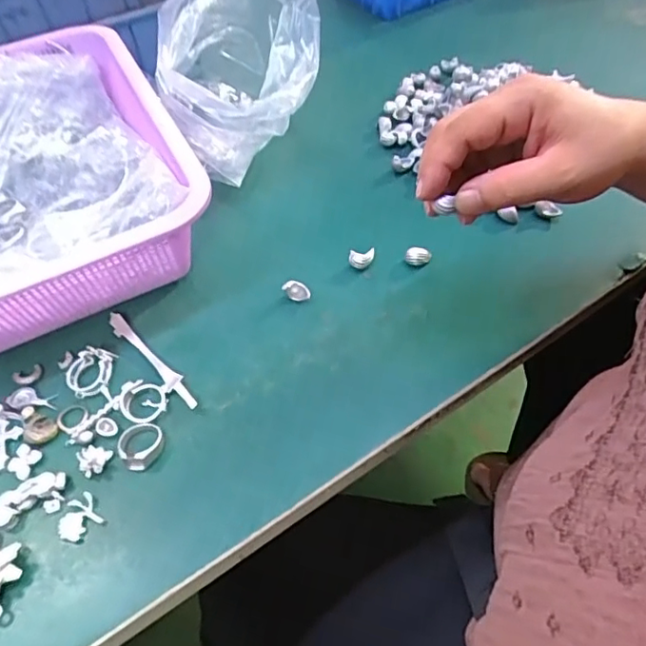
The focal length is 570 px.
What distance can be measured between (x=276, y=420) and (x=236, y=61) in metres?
0.364

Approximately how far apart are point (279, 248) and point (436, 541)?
0.820 feet

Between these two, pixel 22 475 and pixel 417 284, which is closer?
pixel 22 475

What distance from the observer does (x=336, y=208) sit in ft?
1.452

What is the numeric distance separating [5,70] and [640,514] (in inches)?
19.39

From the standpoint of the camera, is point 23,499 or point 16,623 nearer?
point 16,623

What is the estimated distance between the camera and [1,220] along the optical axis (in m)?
0.406

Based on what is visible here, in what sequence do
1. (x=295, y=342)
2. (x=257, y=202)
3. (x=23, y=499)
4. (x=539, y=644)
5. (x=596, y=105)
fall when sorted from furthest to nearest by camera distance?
(x=257, y=202) → (x=295, y=342) → (x=23, y=499) → (x=596, y=105) → (x=539, y=644)

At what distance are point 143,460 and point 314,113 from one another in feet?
1.173

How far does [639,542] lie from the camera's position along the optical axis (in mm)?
182

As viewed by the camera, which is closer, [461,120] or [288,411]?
[461,120]

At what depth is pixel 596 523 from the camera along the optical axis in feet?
0.658

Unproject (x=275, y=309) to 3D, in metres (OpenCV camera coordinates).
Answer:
(-0.033, -0.009, 0.391)

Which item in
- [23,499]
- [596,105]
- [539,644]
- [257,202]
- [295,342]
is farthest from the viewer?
[257,202]

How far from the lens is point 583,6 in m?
0.615

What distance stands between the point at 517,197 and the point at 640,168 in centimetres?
7.2

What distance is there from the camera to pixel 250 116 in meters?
0.421

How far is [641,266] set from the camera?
15.43 inches

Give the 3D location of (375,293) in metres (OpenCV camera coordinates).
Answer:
(0.036, -0.021, 0.394)

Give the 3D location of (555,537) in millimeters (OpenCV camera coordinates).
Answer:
(87, 80, 216)

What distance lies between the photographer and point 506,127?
0.928 ft

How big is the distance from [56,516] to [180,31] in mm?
335

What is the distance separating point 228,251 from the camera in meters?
0.426
